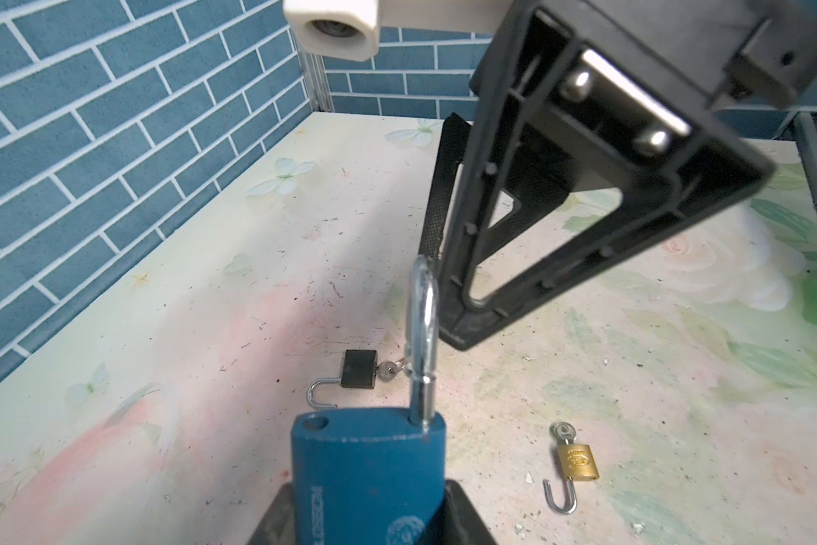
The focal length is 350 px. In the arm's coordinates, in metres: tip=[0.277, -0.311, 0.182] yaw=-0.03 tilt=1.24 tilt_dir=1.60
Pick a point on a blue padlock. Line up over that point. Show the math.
Blue padlock: at (368, 457)
Spot straight below the gripper: (364, 498)
Gap right in the picture ≈ 0.004 m
Gap up in the picture ≈ 0.001 m
Picture right, in the arm's axes = (cos(yaw), sin(yaw)) = (cos(-0.03), sin(-0.03)) = (1.000, -0.030)
Picture up, in the arm's axes = (-sin(yaw), cos(yaw)) = (0.030, 1.000)
Move = gap right · picture right + gap up · picture up = 0.004 · (1.000, -0.030) + 0.001 · (0.030, 1.000) = (0.004, 0.001) m
Target = tip + move = (0.277, -0.311) + (0.004, 0.001) = (0.281, -0.310) m
Length of the move = √(0.004² + 0.001²) = 0.004 m
Lined up before the move (within 0.02 m)? 0.004 < 0.02, so yes
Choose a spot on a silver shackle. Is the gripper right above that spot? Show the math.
Silver shackle: at (420, 321)
Spot straight below the gripper: (364, 498)
Gap right in the picture ≈ 0.019 m
Gap up in the picture ≈ 0.026 m
Picture right, in the arm's axes = (cos(yaw), sin(yaw)) = (cos(-0.03), sin(-0.03)) = (1.000, -0.030)
Picture up, in the arm's axes = (-sin(yaw), cos(yaw)) = (0.030, 1.000)
Move = gap right · picture right + gap up · picture up = 0.019 · (1.000, -0.030) + 0.026 · (0.030, 1.000) = (0.020, 0.025) m
Target = tip + move = (0.277, -0.311) + (0.020, 0.025) = (0.297, -0.286) m
Length of the move = √(0.020² + 0.025²) = 0.032 m
Lined up (within 0.02 m)? 0.032 ≥ 0.02, so no
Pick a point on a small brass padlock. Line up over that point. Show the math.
Small brass padlock: at (576, 459)
Spot straight below the gripper: (364, 498)
Gap right in the picture ≈ 0.118 m
Gap up in the picture ≈ 0.060 m
Picture right, in the arm's axes = (cos(yaw), sin(yaw)) = (cos(-0.03), sin(-0.03)) = (1.000, -0.030)
Picture up, in the arm's axes = (-sin(yaw), cos(yaw)) = (0.030, 1.000)
Move = gap right · picture right + gap up · picture up = 0.118 · (1.000, -0.030) + 0.060 · (0.030, 1.000) = (0.120, 0.056) m
Target = tip + move = (0.277, -0.311) + (0.120, 0.056) = (0.397, -0.255) m
Length of the move = √(0.120² + 0.056²) = 0.132 m
Lined up before the move (within 0.02 m)? 0.132 ≥ 0.02, so no
